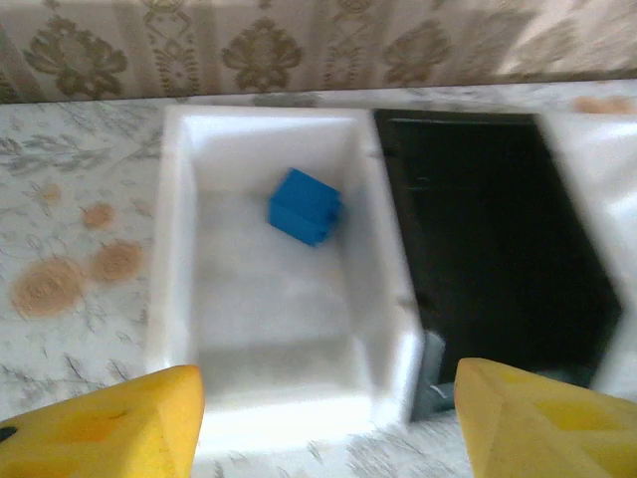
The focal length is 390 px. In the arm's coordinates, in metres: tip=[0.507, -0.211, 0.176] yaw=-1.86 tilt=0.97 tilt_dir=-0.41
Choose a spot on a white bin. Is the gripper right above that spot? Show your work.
White bin: at (302, 334)
Where the gripper would land: (291, 418)
Error right in the picture ≈ 0.009 m
Error up in the picture ≈ 0.053 m
Picture right, in the arm's axes = (cos(yaw), sin(yaw)) = (cos(-1.86), sin(-1.86)) = (-0.285, -0.958)
Picture up, in the arm's axes = (-sin(yaw), cos(yaw)) = (0.958, -0.285)
Move = error right * picture right + error up * picture up = 0.009 * (-0.285, -0.958) + 0.053 * (0.958, -0.285) = (0.048, -0.024) m
Target = tip + move = (0.507, -0.211) + (0.048, -0.024) = (0.555, -0.235) m
Length of the move = sqrt(0.048^2 + (-0.024)^2) = 0.054 m
Lined up (within 0.02 m)? 0.054 >= 0.02, so no
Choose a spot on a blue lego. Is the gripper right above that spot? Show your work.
Blue lego: at (306, 206)
Where the gripper would land: (291, 418)
Error right in the picture ≈ 0.006 m
Error up in the picture ≈ 0.127 m
Picture right, in the arm's axes = (cos(yaw), sin(yaw)) = (cos(-1.86), sin(-1.86)) = (-0.285, -0.958)
Picture up, in the arm's axes = (-sin(yaw), cos(yaw)) = (0.958, -0.285)
Move = error right * picture right + error up * picture up = 0.006 * (-0.285, -0.958) + 0.127 * (0.958, -0.285) = (0.120, -0.042) m
Target = tip + move = (0.507, -0.211) + (0.120, -0.042) = (0.627, -0.253) m
Length of the move = sqrt(0.120^2 + (-0.042)^2) = 0.127 m
Lined up (within 0.02 m)? 0.127 >= 0.02, so no
